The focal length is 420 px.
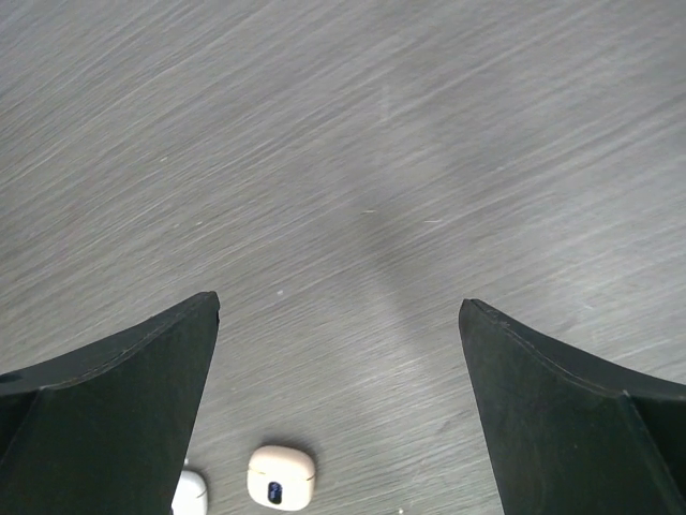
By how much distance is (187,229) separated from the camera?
351mm

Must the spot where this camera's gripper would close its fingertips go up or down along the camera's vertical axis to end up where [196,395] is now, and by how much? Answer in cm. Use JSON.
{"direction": "down", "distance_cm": 2.5}

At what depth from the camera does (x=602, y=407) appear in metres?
0.066

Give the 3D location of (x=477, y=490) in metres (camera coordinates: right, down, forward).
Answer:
(0.098, 0.172, 0.307)

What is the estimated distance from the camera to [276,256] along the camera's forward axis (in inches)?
13.18

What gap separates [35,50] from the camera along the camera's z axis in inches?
14.89

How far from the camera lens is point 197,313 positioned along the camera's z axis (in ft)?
0.423

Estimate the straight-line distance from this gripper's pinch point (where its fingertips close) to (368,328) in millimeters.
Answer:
176

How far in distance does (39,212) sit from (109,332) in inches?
5.13

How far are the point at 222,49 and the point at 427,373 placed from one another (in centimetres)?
30.3

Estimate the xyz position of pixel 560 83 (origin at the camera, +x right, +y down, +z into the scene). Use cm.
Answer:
(14.8, -12.0, 28.6)

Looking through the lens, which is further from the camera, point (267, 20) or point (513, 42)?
point (267, 20)

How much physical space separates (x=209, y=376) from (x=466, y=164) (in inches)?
10.45

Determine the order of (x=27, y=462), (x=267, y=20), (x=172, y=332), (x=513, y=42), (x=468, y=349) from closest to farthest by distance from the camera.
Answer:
(x=27, y=462) < (x=172, y=332) < (x=468, y=349) < (x=513, y=42) < (x=267, y=20)

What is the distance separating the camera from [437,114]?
304mm

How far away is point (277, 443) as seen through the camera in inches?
13.39

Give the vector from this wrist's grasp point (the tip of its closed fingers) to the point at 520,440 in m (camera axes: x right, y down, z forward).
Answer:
(0.044, 0.025, -0.052)

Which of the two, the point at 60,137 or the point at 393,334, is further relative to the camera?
the point at 60,137

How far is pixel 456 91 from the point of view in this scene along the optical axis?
0.301m

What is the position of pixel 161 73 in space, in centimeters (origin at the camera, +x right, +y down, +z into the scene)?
(-15.5, -15.5, 35.2)

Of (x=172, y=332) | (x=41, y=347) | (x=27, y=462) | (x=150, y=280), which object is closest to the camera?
(x=27, y=462)

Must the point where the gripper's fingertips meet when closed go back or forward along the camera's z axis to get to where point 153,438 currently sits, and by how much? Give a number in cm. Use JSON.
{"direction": "back", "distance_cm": 4.9}

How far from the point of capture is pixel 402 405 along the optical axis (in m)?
0.317

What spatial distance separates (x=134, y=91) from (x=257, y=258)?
0.597ft

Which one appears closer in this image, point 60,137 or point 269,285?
point 269,285

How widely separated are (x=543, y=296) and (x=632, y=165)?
0.105 m

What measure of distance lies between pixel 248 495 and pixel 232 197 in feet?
0.809
